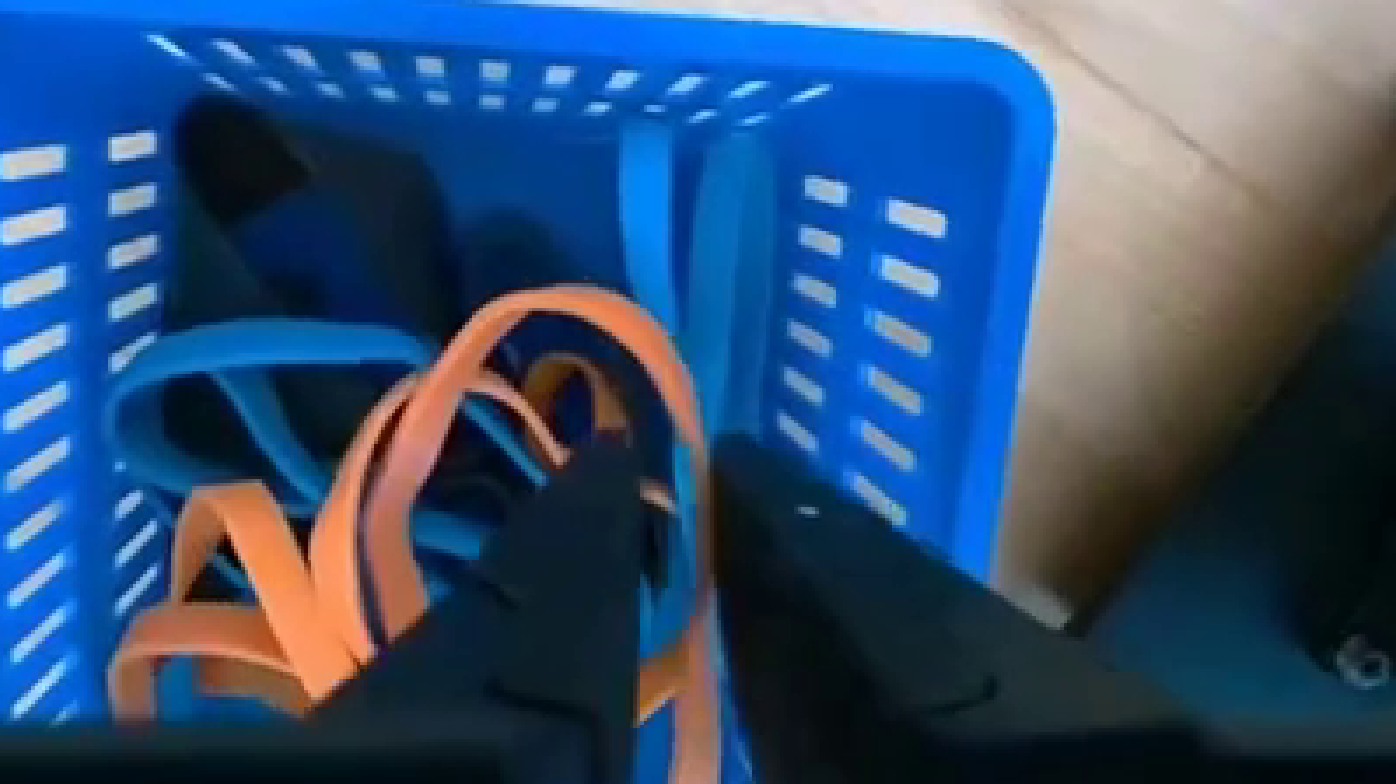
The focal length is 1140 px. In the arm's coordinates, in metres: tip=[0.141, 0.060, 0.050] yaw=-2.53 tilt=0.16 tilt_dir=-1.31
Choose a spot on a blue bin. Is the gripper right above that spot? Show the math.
Blue bin: at (29, 159)
Where the gripper would land: (639, 357)
Gap right in the image ~ -0.069 m
Gap up in the image ~ 0.029 m
Image right, in the arm's axes = (cos(yaw), sin(yaw)) = (cos(-2.53), sin(-2.53)) = (-0.819, -0.574)
Image up, in the arm's axes = (-sin(yaw), cos(yaw)) = (0.574, -0.819)
Move = gap right * image right + gap up * image up = -0.069 * (-0.819, -0.574) + 0.029 * (0.574, -0.819) = (0.073, 0.016) m
Goal = tip + move = (0.141, 0.060) + (0.073, 0.016) = (0.214, 0.076) m
Length of the move = sqrt(0.073**2 + 0.016**2) = 0.075 m
Lined up (within 0.02 m)? 0.075 >= 0.02, so no
